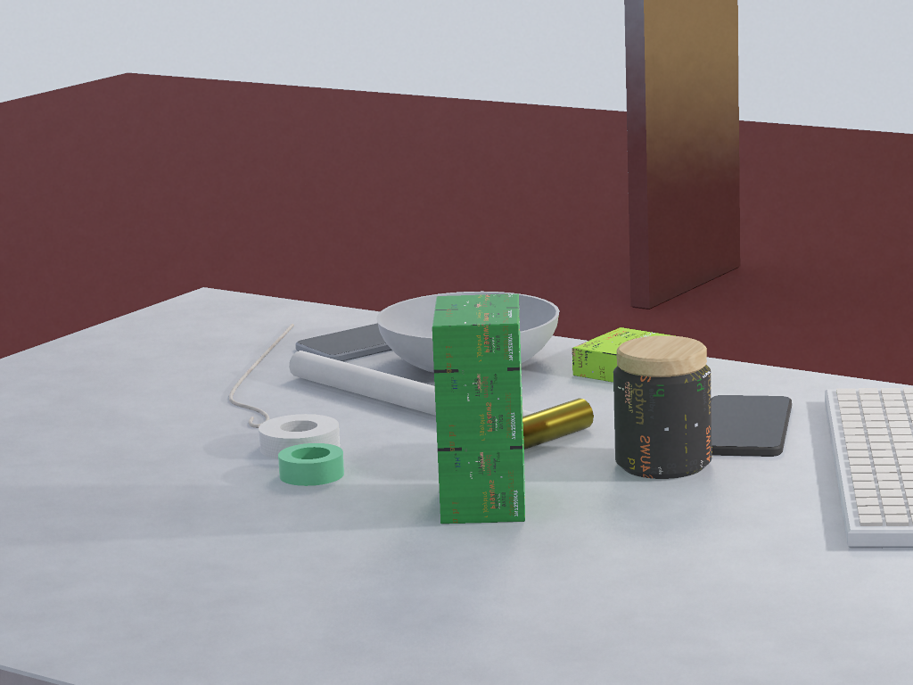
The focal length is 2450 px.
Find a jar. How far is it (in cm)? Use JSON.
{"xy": [662, 407], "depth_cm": 193.3}
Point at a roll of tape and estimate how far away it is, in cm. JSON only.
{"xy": [297, 433], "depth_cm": 204.8}
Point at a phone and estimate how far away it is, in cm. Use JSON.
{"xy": [749, 425], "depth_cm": 205.5}
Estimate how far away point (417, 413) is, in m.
2.152
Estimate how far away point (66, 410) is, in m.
2.203
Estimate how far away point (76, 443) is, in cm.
210.7
